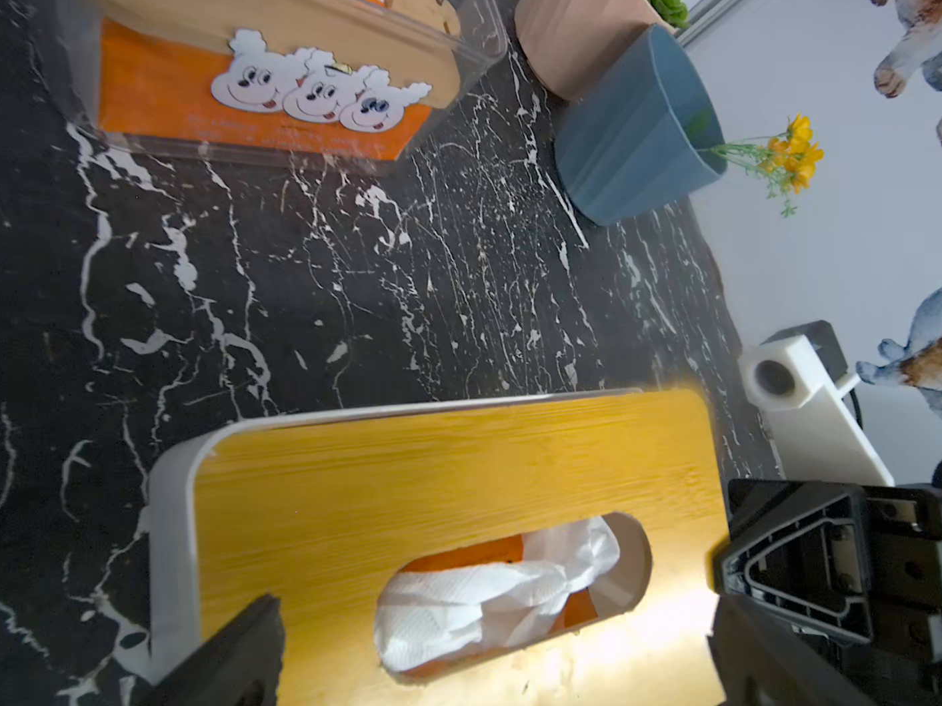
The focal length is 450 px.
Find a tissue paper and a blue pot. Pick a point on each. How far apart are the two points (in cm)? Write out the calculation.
Tissue paper: pixel (486, 607), depth ≈ 15.5 cm
Blue pot: pixel (628, 160), depth ≈ 38.4 cm
Gap across the image ≈ 26.9 cm
Depth gap = 38.4 - 15.5 = 22.9 cm
Total distance = √(gap across the image² + depth gap²) = √(26.9² + 22.9²) = 35.3 cm
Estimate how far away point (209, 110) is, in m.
0.191
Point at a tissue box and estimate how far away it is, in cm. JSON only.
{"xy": [295, 507], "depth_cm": 12.4}
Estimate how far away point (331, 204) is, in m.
0.258
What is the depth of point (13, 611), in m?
0.143
